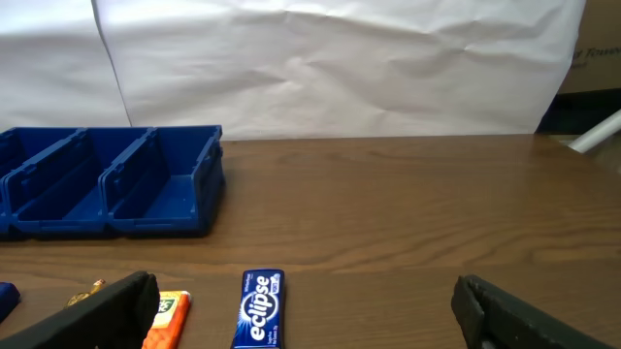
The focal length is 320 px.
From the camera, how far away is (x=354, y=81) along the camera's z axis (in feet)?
1.84

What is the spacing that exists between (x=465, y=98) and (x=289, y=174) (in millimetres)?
370

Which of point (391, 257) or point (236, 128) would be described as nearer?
point (391, 257)

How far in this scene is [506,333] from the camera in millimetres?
76

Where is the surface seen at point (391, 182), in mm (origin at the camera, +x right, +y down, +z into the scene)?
(126, 8, 484)

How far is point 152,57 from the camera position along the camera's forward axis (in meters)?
0.52

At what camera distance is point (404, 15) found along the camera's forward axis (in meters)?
0.51

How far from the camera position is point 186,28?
0.50 metres

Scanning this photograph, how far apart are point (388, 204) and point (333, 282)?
0.530 feet

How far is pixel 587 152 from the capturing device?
691 mm

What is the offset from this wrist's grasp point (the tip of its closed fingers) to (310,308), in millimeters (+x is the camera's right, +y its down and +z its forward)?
(1, 89, 189)

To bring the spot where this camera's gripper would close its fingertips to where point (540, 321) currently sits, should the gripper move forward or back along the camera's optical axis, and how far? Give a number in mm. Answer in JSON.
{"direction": "back", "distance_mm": 31}

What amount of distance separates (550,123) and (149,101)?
0.82 metres

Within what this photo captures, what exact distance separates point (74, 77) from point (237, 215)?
0.39 metres

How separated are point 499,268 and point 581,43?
548mm

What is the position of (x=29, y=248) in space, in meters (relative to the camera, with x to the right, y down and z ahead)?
(-0.311, 0.079, 0.352)

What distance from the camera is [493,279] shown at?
1.048ft

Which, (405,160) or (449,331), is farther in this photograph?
(405,160)

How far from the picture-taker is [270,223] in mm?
397

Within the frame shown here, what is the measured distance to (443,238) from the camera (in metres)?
0.37

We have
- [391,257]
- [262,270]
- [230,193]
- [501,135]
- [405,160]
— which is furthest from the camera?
[501,135]

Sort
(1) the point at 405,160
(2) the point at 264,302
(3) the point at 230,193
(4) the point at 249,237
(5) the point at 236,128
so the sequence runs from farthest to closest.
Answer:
(5) the point at 236,128 > (1) the point at 405,160 > (3) the point at 230,193 > (4) the point at 249,237 > (2) the point at 264,302

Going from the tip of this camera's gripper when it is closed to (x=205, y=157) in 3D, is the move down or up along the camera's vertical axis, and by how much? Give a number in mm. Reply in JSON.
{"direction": "up", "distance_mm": 54}

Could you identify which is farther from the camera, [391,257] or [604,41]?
[604,41]

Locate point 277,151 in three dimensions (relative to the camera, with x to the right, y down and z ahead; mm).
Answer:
(-57, -47, 577)

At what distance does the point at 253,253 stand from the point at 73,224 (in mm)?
201

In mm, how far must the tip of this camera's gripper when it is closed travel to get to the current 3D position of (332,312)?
207
